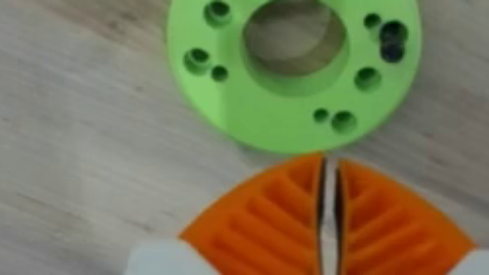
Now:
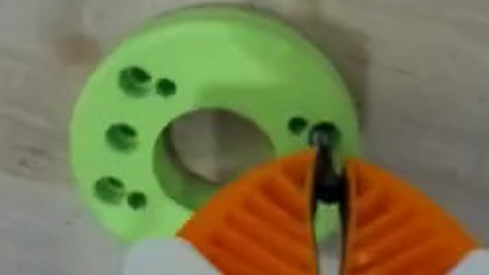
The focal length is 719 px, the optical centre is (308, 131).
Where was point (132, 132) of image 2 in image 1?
[226, 10]
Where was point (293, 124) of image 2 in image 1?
[368, 20]
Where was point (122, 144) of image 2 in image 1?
[215, 19]
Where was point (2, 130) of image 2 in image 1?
out of view
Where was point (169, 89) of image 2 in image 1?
out of view
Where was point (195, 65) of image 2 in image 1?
out of view
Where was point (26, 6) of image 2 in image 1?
out of view
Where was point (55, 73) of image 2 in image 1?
out of view
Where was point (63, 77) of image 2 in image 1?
out of view
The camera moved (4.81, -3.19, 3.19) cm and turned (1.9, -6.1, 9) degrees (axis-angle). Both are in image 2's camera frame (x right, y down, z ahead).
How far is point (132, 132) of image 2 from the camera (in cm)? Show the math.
Same point in image 1: (226, 10)
Lens distortion: small
With the camera's turn undone = (226, 10) rotated by (-1.9, 6.1, -9) degrees = (287, 43)
Shift in x = 287 − 132 = 155 px
Pixels from centre = 287 − 308 = -21 px
Depth = (focal length × move right − pixels from centre × move ahead) / shift = (719 × 4.81 − (-21) × 3.19) / 155 = (3458.39 − (-66.99)) / 155 = 3525.38 / 155 = 22.7 cm
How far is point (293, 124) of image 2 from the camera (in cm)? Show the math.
Same point in image 1: (368, 20)
Lens distortion: small
With the camera's turn undone = (368, 20) rotated by (-1.9, 6.1, -9) degrees = (429, 29)
Shift in x = 429 − 293 = 136 px
Pixels from centre = 429 − 308 = 121 px
Depth = (focal length × move right − pixels from centre × move ahead) / shift = (719 × 4.81 − 121 × 3.19) / 136 = (3458.39 − 385.99) / 136 = 3072.4 / 136 = 22.6 cm
